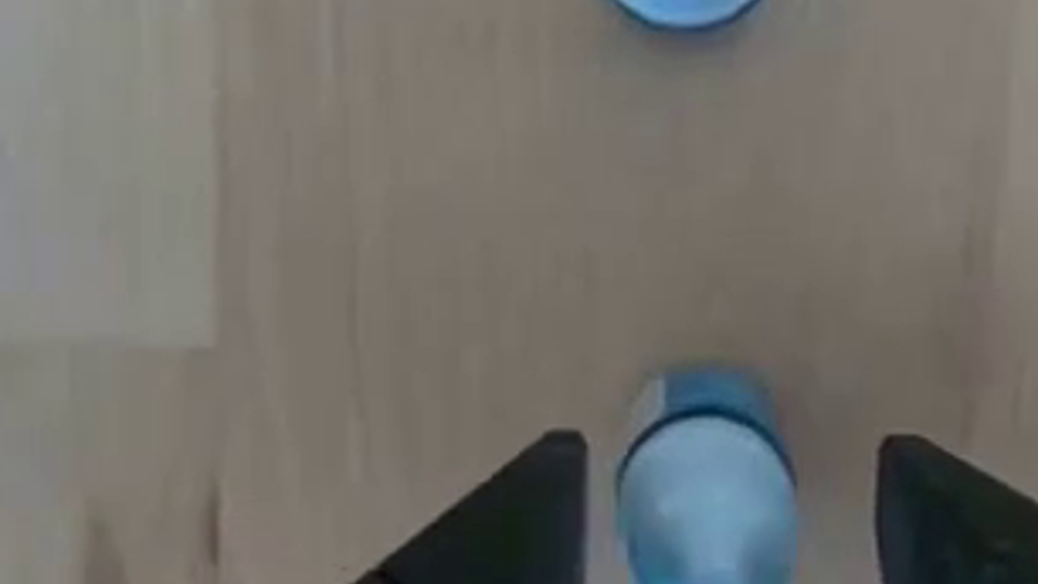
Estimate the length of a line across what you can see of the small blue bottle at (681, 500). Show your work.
Real size ≈ 1.7 cm
Opposite edges: (619, 500), (795, 500)
Size in pixels = 795 - 619 = 176 px
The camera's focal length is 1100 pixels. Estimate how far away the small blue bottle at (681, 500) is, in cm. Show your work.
Distance from the camera = focal length * real size / size in pixels = 1100 * 1.7 / 176 = 10.6 cm
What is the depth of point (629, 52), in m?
0.129
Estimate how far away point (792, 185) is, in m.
0.130
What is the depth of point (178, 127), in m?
0.133
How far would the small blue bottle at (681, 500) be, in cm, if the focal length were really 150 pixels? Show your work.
Distance from the camera = focal length * real size / size in pixels = 150 * 1.7 / 176 = 1.4 cm
